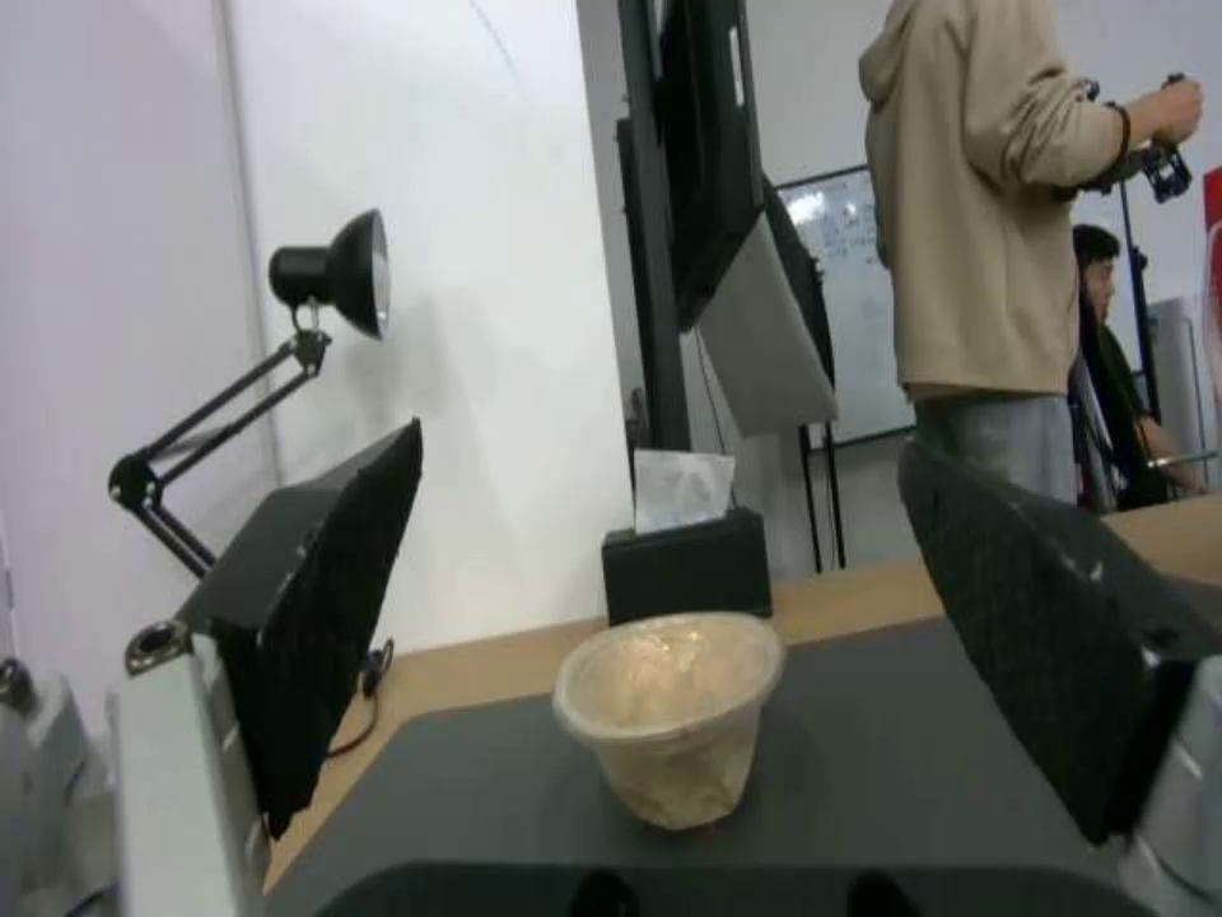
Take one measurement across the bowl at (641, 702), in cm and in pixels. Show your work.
Physical span ≈ 13.7 cm
Edges: (559, 677), (755, 737)
Span in pixels = √((755 − 559)² + (737 − 677)²) = 205 px
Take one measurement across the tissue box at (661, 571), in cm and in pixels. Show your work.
Physical span ≈ 19.4 cm
Edges: (605, 576), (766, 562)
Span in pixels = √((766 − 605)² + (576 − 562)²) = 162 px
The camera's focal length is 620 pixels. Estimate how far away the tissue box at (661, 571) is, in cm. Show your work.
Distance = focal length × physical span / span in pixels = 620 × 19.4 / 162 = 74.2 cm
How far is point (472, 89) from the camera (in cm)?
92.2
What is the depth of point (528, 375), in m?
0.927
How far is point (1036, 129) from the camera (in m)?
1.068
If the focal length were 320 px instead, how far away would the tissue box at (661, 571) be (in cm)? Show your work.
Distance = focal length × physical span / span in pixels = 320 × 19.4 / 162 = 38.3 cm
